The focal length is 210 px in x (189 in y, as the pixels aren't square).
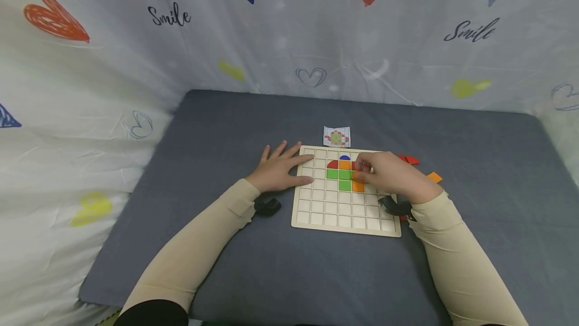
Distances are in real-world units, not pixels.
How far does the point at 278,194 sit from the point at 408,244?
0.284m

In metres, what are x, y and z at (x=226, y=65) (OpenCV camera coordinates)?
(-0.169, -0.275, 0.550)

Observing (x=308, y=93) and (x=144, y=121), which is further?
(x=308, y=93)

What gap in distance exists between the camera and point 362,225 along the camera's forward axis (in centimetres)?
44.1

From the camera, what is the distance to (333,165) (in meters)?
0.512

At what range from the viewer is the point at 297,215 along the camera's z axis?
45.5 centimetres

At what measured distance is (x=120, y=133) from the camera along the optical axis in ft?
1.444

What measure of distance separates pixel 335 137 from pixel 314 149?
0.228 ft

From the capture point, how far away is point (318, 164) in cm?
51.8

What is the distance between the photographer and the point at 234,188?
0.415 meters

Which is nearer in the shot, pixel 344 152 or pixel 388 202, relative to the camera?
pixel 388 202

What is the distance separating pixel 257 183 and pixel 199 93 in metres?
0.416

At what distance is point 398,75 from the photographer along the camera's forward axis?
518 mm

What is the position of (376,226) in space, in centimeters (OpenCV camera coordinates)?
(17.2, 14.5, 44.0)

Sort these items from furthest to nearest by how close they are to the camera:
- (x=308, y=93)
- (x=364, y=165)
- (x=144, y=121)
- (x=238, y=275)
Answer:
(x=308, y=93)
(x=144, y=121)
(x=364, y=165)
(x=238, y=275)

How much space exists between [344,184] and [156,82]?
53.0cm

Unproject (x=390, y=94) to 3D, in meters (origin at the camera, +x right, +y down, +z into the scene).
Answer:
(0.268, -0.205, 0.585)

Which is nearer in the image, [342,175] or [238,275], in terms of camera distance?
[238,275]

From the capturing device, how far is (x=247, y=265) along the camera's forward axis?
0.404 metres

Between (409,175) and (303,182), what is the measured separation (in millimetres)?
210

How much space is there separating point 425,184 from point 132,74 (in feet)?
2.037

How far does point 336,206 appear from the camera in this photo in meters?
0.466

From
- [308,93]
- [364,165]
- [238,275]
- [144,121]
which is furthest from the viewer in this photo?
[308,93]
